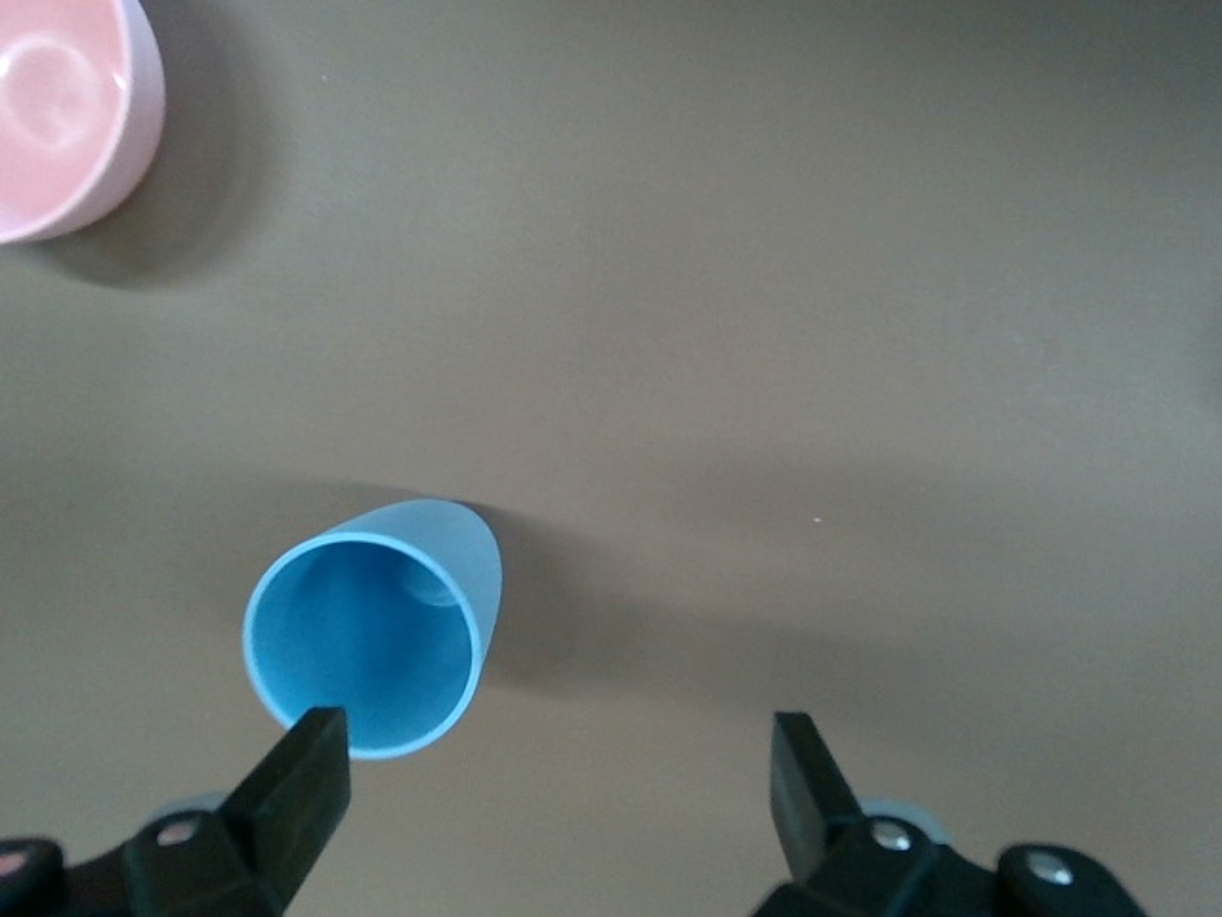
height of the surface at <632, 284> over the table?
Its height is 0.0 centimetres.

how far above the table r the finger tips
The tips are 18.0 centimetres up.

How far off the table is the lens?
The camera is at 33.1 centimetres.

